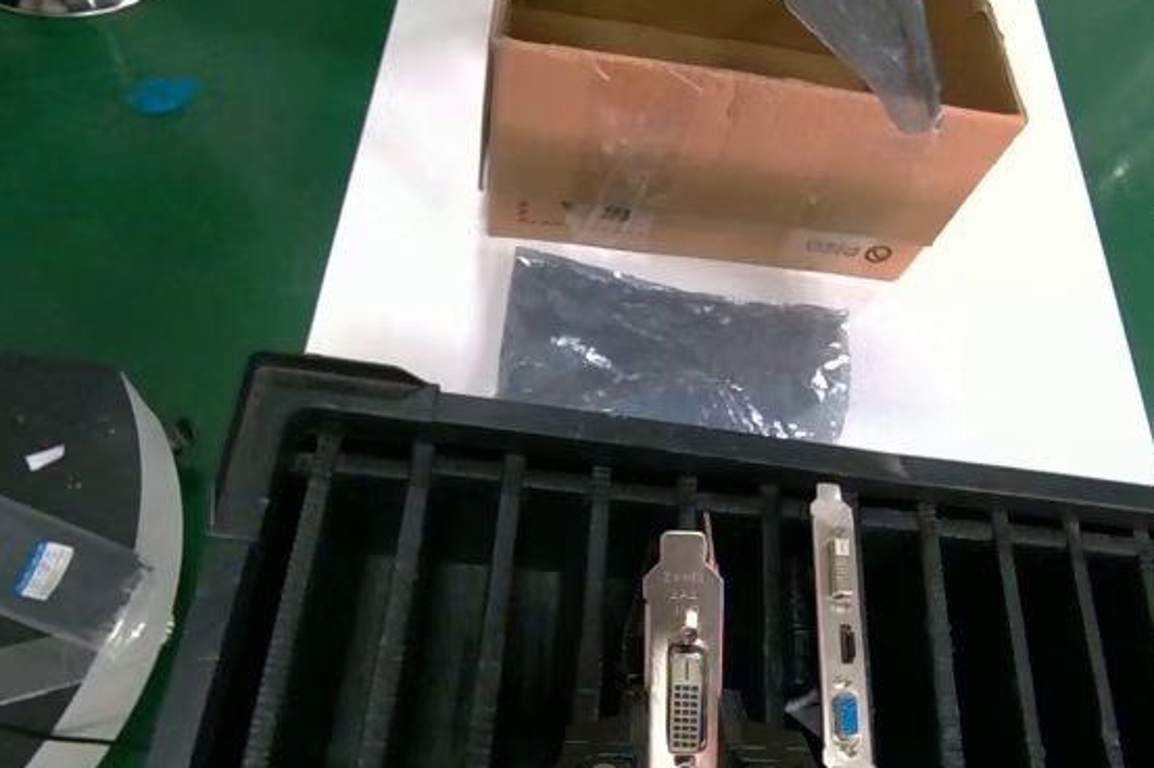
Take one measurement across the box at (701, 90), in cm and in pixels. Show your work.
Physical size ≈ 31.0 cm
Edge pixels: (491, 90), (1015, 90)
Size in pixels = 1015 − 491 = 524 px
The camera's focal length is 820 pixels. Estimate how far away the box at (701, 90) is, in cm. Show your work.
Distance from the camera = focal length × physical size / size in pixels = 820 × 31.0 / 524 = 48.5 cm
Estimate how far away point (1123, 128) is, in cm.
194.2
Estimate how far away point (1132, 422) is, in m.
0.601
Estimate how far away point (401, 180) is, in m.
0.564
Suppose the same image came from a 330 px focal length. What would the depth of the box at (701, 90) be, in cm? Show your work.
Distance from the camera = focal length × physical size / size in pixels = 330 × 31.0 / 524 = 19.5 cm
